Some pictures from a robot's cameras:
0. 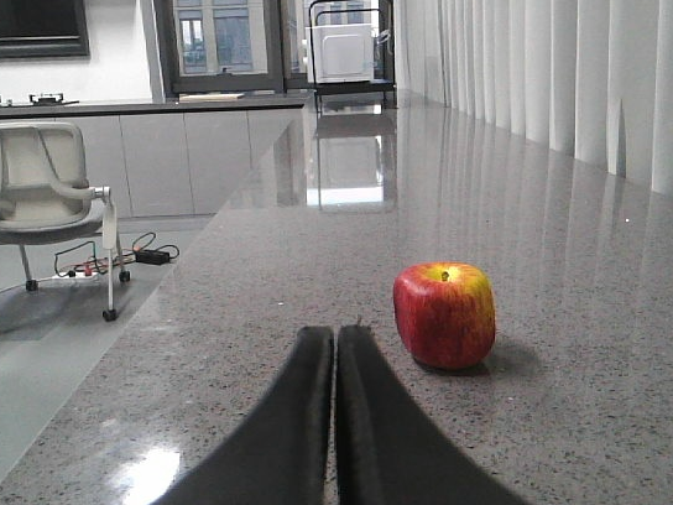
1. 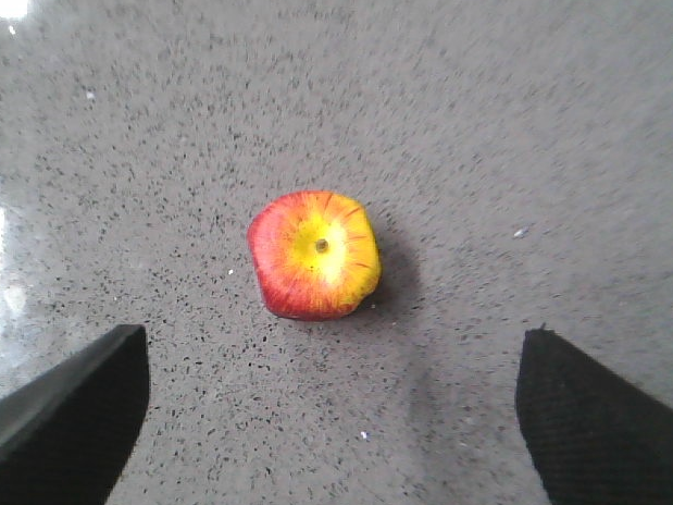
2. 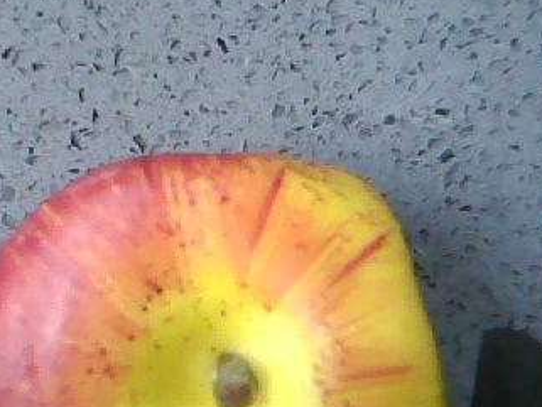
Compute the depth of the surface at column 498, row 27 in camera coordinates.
6.8 inches
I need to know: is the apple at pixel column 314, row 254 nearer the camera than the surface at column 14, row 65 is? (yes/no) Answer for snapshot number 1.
Yes
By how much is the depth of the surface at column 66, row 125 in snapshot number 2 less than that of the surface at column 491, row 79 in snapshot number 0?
64.0 inches
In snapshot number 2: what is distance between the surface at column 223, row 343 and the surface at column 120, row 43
3.3 inches
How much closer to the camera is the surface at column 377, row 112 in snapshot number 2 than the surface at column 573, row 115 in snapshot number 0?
43.6 inches
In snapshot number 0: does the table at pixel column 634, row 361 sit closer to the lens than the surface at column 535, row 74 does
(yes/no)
Yes
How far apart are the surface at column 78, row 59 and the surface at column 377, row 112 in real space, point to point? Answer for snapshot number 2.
2.4 inches
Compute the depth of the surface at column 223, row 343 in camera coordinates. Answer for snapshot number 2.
4.0 inches
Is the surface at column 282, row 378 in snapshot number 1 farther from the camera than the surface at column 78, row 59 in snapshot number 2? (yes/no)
Yes
